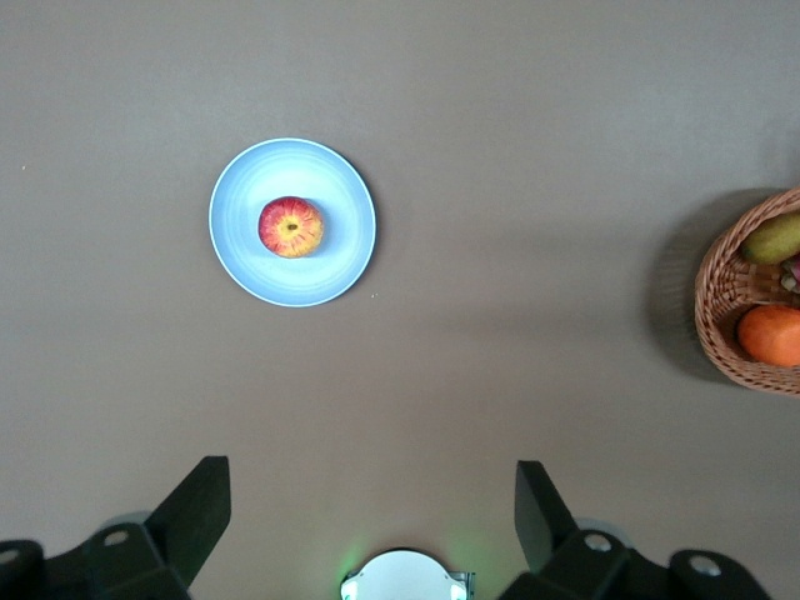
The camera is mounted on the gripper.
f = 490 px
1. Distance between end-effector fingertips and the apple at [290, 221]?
16.2 inches
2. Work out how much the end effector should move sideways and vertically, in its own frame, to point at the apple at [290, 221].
4.5 inches to the left, 4.8 inches up
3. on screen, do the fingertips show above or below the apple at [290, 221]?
below
